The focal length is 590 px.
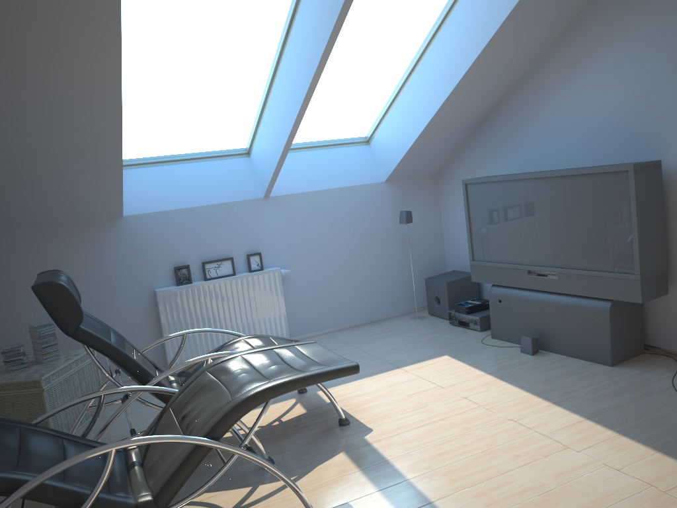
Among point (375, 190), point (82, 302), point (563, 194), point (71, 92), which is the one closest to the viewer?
point (71, 92)

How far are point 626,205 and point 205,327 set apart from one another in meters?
3.71

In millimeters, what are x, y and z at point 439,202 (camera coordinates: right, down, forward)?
(1150, -592, 6688)

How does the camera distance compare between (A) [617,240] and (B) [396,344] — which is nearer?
(A) [617,240]

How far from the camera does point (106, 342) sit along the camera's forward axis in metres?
3.25

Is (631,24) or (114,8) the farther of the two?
(631,24)

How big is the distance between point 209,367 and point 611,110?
138 inches

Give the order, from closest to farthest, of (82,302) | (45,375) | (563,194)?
(45,375), (563,194), (82,302)

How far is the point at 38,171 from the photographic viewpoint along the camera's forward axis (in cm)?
428

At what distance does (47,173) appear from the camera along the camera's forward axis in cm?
434

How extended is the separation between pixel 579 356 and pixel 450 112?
7.96ft

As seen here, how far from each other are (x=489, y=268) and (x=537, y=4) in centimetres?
217

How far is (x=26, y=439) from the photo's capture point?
2698 millimetres

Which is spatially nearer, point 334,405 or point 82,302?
point 334,405

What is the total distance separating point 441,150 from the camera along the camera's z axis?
20.0 feet

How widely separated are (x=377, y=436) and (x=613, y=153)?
9.22ft

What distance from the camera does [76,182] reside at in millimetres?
4569

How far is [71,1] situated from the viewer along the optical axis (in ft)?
9.98

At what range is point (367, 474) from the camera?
10.4ft

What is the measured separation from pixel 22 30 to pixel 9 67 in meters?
0.30

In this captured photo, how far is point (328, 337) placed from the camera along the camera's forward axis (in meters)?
6.02

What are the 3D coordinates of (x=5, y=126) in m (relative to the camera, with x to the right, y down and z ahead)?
(-2.13, -0.81, 3.75)

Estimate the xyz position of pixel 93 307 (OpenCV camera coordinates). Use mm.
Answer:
(-2184, 474, 5226)
